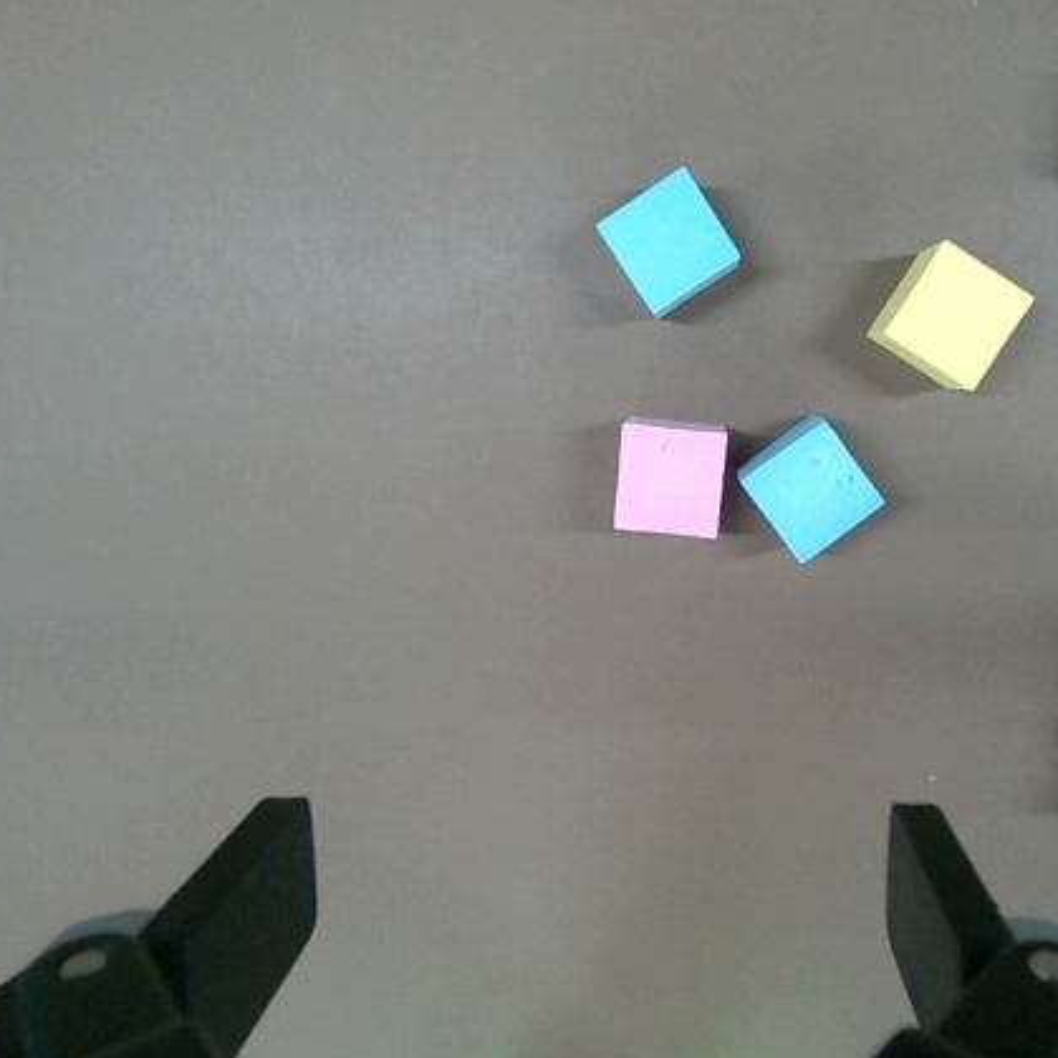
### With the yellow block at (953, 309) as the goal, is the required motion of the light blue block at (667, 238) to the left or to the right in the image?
Right

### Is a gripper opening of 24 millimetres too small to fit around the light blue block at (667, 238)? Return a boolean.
True

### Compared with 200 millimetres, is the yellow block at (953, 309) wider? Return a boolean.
False

